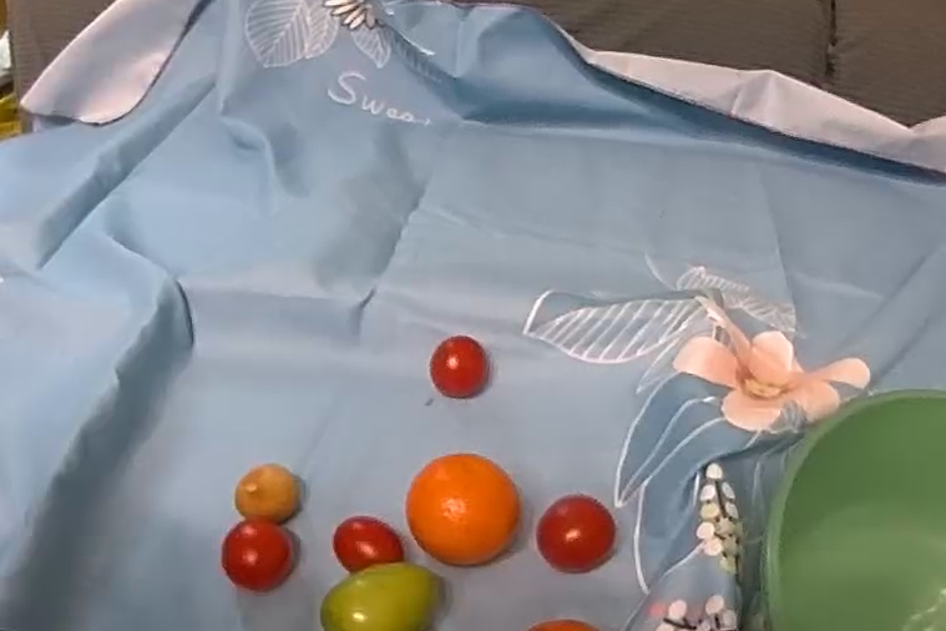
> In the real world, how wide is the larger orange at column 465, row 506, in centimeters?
4.4cm
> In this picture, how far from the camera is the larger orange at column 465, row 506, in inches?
11.5in
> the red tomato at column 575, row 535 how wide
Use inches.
1.2in
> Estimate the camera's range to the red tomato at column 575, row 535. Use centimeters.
29.1cm
